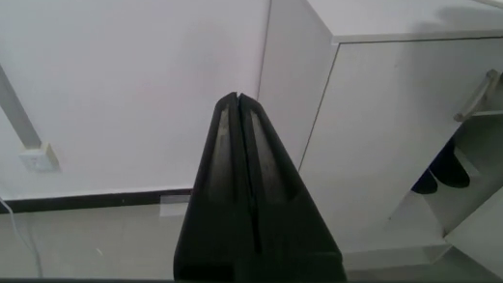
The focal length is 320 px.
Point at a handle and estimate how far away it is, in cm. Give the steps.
Position in the image: (487, 89)
Endpoints: (460, 122), (498, 72)
Size in the image = √((498 - 460)² + (122 - 72)²) = 63 px
Actual size ≈ 9.0 cm
Depth = focal length · actual size / size in the image = 320 · 9.0 / 63 = 45.7 cm
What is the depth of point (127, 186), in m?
1.019
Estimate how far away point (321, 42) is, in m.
0.396
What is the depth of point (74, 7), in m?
0.602
